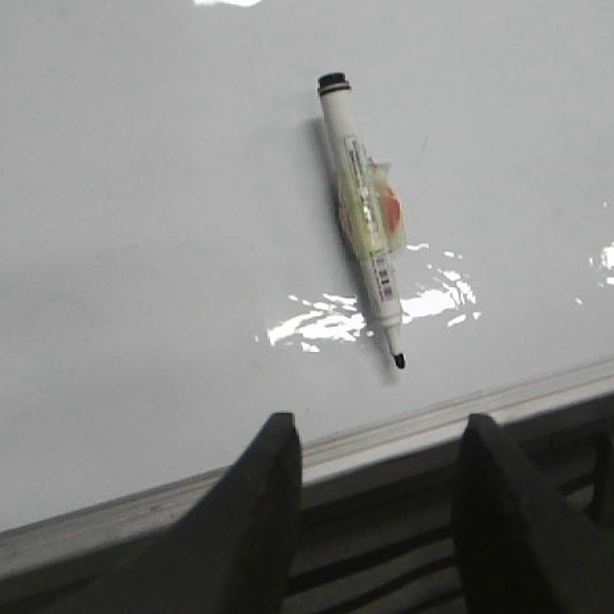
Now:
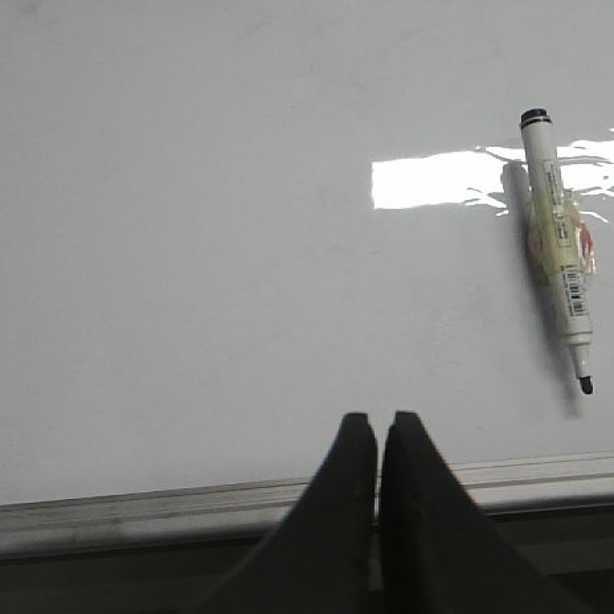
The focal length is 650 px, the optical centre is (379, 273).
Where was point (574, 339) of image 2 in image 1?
[387, 322]
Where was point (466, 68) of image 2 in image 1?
[255, 9]
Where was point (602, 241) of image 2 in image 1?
[412, 205]
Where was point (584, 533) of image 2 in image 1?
[406, 473]
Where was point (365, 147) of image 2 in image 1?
[151, 123]
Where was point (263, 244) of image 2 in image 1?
[52, 256]
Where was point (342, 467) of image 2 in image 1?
on the gripper
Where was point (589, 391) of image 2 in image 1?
[402, 365]
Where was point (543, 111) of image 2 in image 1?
[341, 76]
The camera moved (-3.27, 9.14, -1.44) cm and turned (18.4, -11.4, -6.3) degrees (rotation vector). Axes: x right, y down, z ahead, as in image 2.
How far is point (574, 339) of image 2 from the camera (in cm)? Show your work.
Match in image 1: (387, 322)
Lens distortion: small
With the camera's turn undone = (387, 322) rotated by (-18.4, 11.4, 6.3) degrees = (507, 557)
Disparity in y = 557 − 339 = 218 px
Pixels from centre = 557 − 273 = 284 px
Depth = (focal length × move down − pixels from centre × move ahead) ÷ disparity = (650 × 9.14 − 284 × (-1.44)) ÷ 218 = (5941 − (-408.96)) ÷ 218 = 6349.96 ÷ 218 = 29.1 cm
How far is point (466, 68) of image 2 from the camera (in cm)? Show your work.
Match in image 1: (255, 9)
Lens distortion: small
With the camera's turn undone = (255, 9) rotated by (-18.4, 11.4, 6.3) degrees = (407, 229)
Disparity in y = 229 − 68 = 161 px
Pixels from centre = 229 − 273 = -44 px
Depth = (focal length × move down − pixels from centre × move ahead) ÷ disparity = (650 × 9.14 − (-44) × (-1.44)) ÷ 161 = (5941 − 63.36) ÷ 161 = 5877.64 ÷ 161 = 36.5 cm
